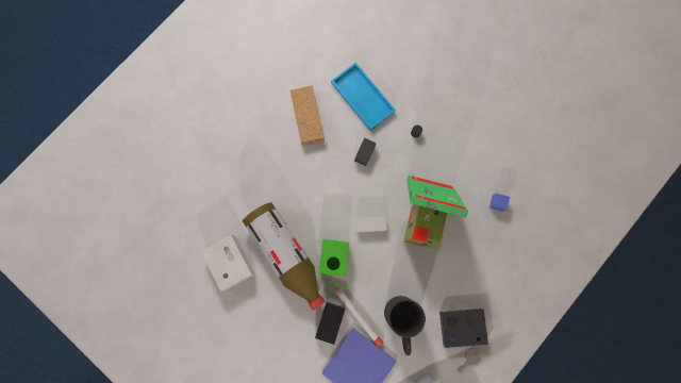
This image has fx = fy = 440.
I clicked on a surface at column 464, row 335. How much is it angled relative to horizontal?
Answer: 0 degrees.
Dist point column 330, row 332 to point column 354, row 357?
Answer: 7.2cm.
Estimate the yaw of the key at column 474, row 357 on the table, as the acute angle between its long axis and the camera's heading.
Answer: 51 degrees.
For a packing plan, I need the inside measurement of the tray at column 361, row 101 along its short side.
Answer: 5.7cm.
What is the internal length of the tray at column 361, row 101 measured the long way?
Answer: 12.4cm.
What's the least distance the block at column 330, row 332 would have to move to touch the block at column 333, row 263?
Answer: 5.2cm.
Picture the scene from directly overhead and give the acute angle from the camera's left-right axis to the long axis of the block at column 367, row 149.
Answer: 65 degrees.
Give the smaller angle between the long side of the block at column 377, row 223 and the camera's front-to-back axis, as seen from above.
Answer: 90 degrees.
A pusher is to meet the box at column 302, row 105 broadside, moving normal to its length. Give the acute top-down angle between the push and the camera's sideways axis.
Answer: 9 degrees.
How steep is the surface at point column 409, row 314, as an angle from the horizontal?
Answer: 1 degree.
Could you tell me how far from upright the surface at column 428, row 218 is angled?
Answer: 90 degrees.
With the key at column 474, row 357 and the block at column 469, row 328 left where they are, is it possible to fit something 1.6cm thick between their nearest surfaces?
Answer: No.
